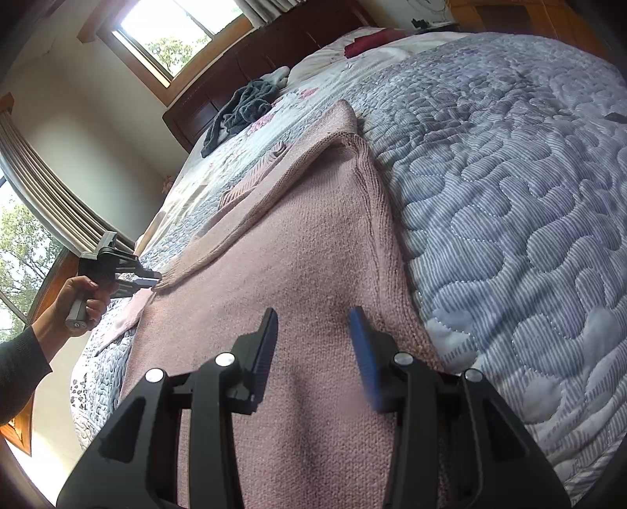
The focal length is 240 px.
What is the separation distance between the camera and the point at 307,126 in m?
0.440

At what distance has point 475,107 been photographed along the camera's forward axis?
143 mm

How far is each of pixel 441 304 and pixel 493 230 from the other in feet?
0.142

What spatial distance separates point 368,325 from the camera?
0.312ft

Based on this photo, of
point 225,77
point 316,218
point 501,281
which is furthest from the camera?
point 225,77

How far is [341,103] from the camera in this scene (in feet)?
0.929

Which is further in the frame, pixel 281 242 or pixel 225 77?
pixel 225 77

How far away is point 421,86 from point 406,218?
0.224m

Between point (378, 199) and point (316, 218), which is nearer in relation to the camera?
point (378, 199)

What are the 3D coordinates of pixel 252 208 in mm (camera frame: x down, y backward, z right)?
(-52, -256, -68)

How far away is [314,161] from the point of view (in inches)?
8.70

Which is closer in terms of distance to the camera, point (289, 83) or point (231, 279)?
point (231, 279)

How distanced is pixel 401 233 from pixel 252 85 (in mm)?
1553

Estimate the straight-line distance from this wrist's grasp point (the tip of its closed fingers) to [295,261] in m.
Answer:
0.047

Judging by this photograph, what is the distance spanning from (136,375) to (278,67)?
71.48 inches

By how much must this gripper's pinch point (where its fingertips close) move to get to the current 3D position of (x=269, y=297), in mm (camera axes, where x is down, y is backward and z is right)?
(-9, -27, -31)

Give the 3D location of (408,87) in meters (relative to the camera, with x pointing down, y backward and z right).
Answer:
(-0.216, -0.236, 0.121)

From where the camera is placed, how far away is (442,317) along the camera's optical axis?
0.276 ft

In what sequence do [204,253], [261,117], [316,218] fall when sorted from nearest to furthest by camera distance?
[316,218]
[204,253]
[261,117]

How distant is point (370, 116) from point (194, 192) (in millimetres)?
717

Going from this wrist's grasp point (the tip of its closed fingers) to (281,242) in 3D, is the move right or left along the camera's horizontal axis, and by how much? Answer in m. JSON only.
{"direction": "left", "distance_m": 0.026}

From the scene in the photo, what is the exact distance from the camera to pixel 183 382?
6.8 centimetres

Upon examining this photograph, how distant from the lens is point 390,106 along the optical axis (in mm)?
228

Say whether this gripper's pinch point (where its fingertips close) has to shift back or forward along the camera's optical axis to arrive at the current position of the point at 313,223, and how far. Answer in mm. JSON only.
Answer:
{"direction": "forward", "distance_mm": 42}

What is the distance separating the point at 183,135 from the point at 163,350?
200.4cm

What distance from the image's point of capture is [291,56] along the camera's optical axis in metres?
1.225

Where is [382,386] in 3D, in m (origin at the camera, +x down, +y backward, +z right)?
(0.041, -0.066, 0.022)
